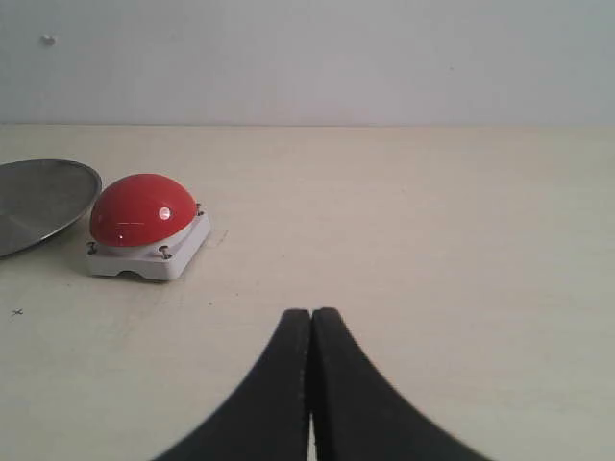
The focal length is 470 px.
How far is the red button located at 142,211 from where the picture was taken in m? 0.397
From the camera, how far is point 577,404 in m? 0.298
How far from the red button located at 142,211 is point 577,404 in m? 0.343
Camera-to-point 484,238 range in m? 0.447
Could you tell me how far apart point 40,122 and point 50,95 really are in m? 0.053
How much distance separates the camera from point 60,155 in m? 0.642
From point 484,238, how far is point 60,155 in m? 0.544
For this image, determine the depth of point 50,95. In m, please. 0.719
